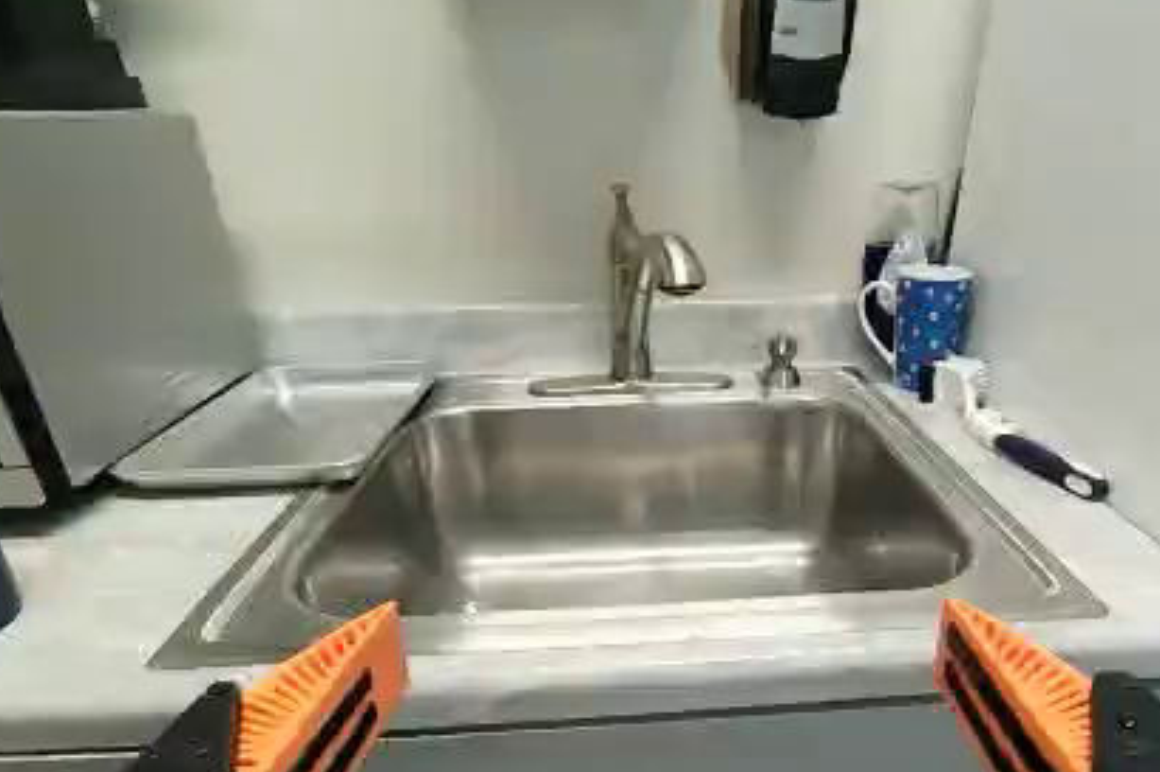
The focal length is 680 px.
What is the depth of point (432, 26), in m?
0.78
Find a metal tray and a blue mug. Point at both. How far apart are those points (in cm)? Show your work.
Metal tray: pixel (293, 427), depth ≈ 76.3 cm
Blue mug: pixel (931, 299), depth ≈ 79.4 cm
Offset across the image ≈ 74.7 cm
Depth offset = 79.4 - 76.3 = 3.1 cm
Straight-line distance = √(offset across the image² + depth offset²) = √(74.7² + 3.1²) = 74.8 cm
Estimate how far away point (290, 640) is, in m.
0.45
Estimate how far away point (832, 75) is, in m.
0.76
